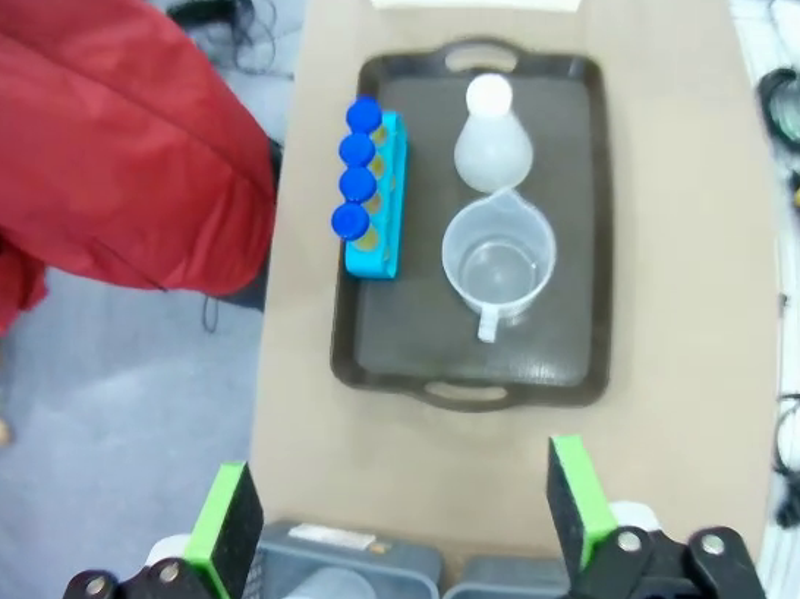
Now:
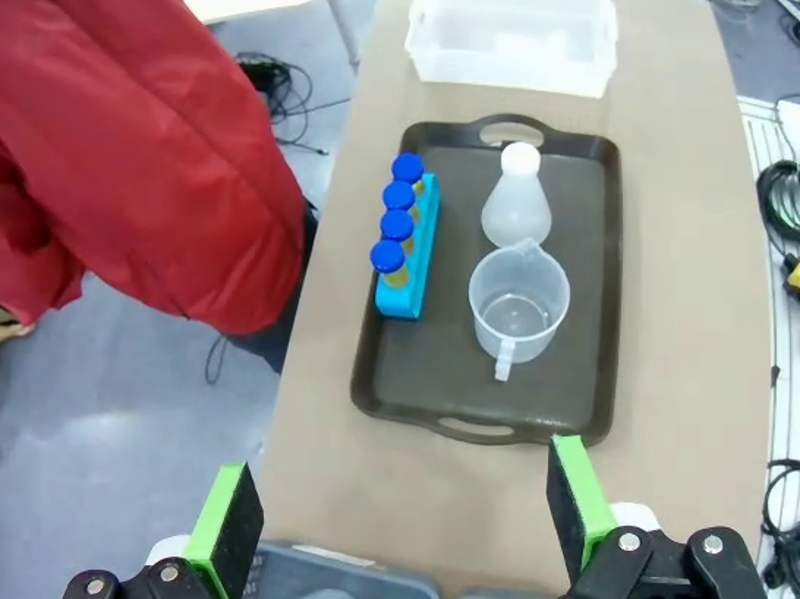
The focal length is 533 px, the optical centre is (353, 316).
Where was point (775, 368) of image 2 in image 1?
[782, 296]
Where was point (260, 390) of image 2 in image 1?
[259, 333]
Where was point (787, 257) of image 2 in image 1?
[795, 171]
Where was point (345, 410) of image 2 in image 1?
[329, 380]
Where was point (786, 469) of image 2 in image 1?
[795, 403]
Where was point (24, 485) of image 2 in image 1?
[42, 460]
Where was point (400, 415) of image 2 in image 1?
[384, 384]
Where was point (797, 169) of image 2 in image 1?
[797, 75]
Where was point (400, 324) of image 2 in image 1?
[377, 284]
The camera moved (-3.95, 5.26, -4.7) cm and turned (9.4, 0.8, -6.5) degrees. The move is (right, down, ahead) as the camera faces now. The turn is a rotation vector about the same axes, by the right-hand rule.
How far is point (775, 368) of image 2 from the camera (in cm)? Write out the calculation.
In image 1: (782, 296)
Lens distortion: too large to triangulate
Depth ≈ 59.5 cm
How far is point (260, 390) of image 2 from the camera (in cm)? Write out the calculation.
In image 1: (259, 333)
Lens distortion: small
Corrected for the turn = (259, 333) rotated by (-9.4, -0.8, 6.5) degrees = (243, 410)
Parallax in y = 410 − 390 = 20 px
Pixels from centre = 410 − 316 = 94 px
Depth = (focal length × move down − pixels from centre × move ahead) / parallax = (533 × 5.26 − 94 × (-4.7)) / 20 = (2803.58 − (-441.8)) / 20 = 3245.38 / 20 = 162.3 cm
